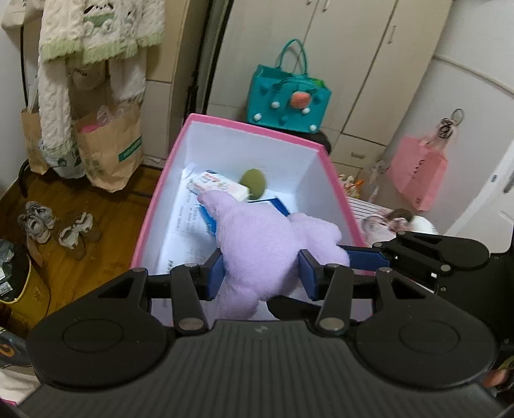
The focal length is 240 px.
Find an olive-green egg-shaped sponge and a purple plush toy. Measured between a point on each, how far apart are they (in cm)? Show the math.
Olive-green egg-shaped sponge: pixel (252, 179), depth ≈ 35.7 cm
Purple plush toy: pixel (259, 243), depth ≈ 14.6 cm
Gap in the image plane ≈ 5.7 cm
Depth gap = 35.7 - 14.6 = 21.1 cm
Distance = √(gap in the image plane² + depth gap²) = √(5.7² + 21.1²) = 21.9 cm
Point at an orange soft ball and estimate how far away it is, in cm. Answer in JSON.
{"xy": [300, 99], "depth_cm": 79.4}
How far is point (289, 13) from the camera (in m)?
0.74
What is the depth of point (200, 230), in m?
0.31
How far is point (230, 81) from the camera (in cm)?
92.0
